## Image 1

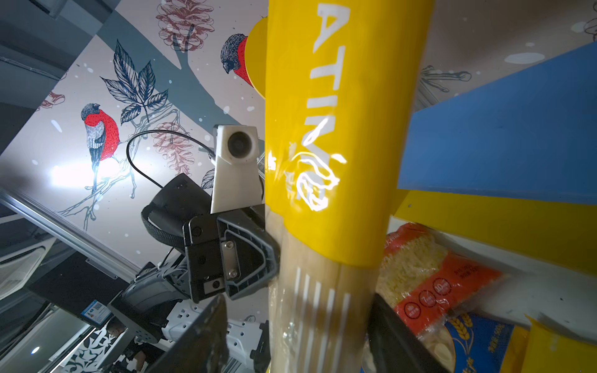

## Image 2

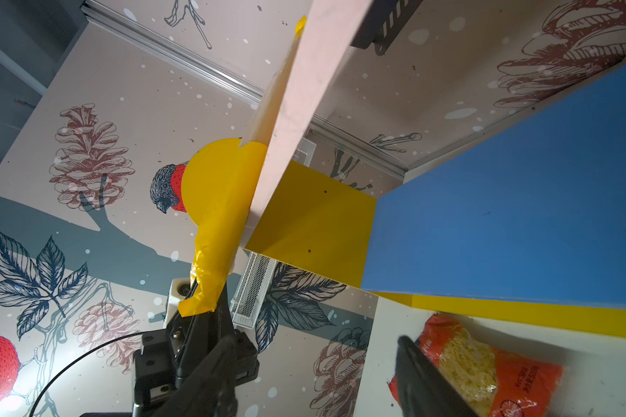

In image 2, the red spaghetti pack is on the right.
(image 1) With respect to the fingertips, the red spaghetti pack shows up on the right side of the frame.
